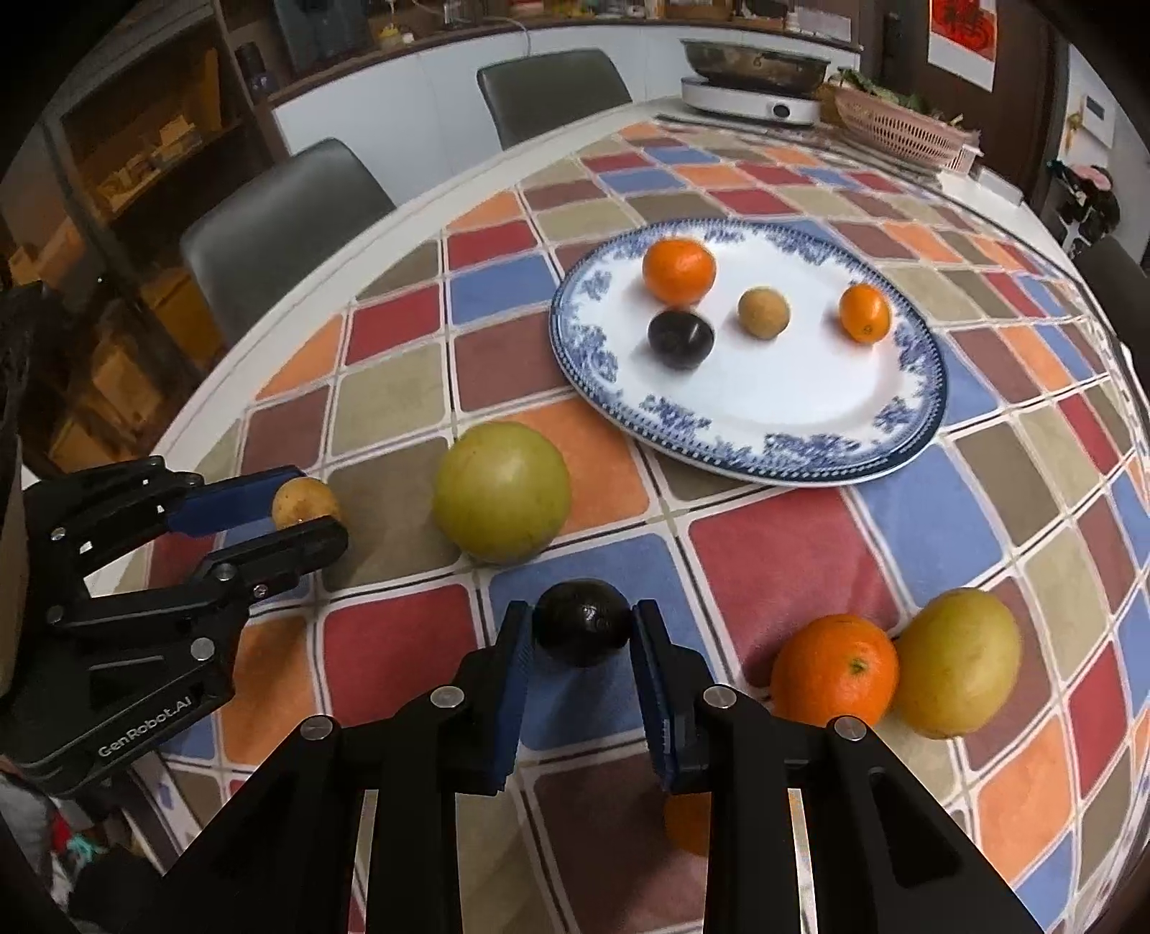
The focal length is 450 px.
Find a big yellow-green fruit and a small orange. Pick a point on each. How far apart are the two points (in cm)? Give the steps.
Big yellow-green fruit: at (501, 501), depth ≈ 13.6 cm
Small orange: at (864, 310), depth ≈ 18.2 cm
Gap in the image plane ≈ 19.8 cm
Depth gap = 18.2 − 13.6 = 4.6 cm
Straight-line distance = √(gap in the image plane² + depth gap²) = √(19.8² + 4.6²) = 20.3 cm
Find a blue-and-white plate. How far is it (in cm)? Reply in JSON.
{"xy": [808, 407], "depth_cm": 18.0}
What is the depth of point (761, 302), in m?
0.191
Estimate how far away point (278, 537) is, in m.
0.111
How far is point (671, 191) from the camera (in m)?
0.321
